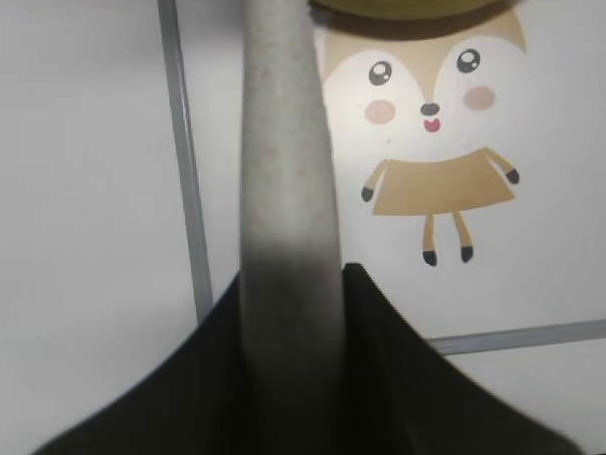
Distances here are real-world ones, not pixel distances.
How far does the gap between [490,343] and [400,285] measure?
0.151ft

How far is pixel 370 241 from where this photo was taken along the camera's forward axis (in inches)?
8.52

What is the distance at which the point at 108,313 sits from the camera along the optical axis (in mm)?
230

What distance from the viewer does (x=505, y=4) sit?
0.209m

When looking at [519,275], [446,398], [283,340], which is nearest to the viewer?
[446,398]

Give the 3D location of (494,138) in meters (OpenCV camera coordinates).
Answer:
(0.083, -0.039, 0.211)

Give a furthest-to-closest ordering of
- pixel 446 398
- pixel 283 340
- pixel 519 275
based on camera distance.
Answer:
1. pixel 519 275
2. pixel 283 340
3. pixel 446 398

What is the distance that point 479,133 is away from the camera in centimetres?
21.2

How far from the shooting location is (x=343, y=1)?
0.629 feet

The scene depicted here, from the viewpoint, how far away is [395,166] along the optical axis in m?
0.214

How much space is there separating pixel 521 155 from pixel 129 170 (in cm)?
17.5

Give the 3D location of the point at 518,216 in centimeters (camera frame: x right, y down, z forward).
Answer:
(9.4, -0.5, 21.2)

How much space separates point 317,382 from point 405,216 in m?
0.135

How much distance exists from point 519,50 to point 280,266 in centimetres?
17.5

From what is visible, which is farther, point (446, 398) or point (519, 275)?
point (519, 275)

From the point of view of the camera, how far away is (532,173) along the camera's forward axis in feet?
0.692

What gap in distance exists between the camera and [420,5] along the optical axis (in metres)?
0.186

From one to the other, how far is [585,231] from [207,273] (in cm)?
16.6

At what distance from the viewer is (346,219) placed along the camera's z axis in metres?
0.217

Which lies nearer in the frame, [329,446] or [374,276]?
[329,446]

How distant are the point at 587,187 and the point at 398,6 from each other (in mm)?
112

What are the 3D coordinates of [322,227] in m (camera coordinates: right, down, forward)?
(0.004, 0.000, 0.093)
